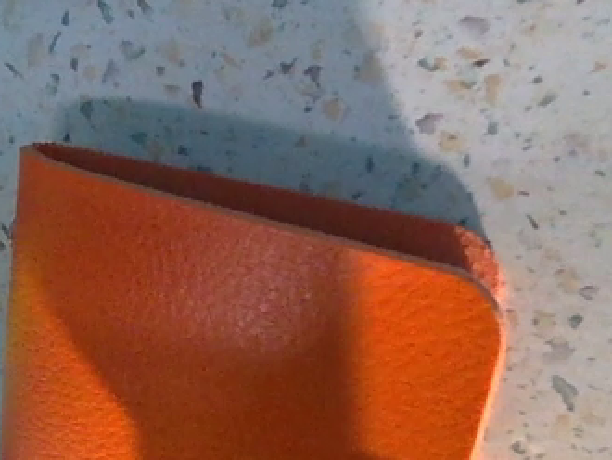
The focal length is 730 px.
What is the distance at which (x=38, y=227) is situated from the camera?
0.10m

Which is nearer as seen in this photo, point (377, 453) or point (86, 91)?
point (377, 453)

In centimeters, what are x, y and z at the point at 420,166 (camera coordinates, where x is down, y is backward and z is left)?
(-0.8, -9.4, -1.4)

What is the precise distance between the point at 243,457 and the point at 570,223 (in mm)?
49

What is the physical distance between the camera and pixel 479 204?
9.1cm

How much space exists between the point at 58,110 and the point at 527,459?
86mm

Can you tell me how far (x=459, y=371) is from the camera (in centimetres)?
8.5

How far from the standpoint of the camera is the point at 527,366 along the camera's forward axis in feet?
0.30

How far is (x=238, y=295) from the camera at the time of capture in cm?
8.9

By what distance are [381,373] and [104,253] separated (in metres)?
0.04

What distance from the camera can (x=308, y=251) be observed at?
0.09m

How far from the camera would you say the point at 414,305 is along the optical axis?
0.277 feet

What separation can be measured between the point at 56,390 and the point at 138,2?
0.06 metres

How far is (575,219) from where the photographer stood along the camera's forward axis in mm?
87

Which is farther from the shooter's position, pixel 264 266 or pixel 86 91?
pixel 86 91

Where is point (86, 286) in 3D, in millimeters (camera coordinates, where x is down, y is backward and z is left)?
(8, -97, 30)
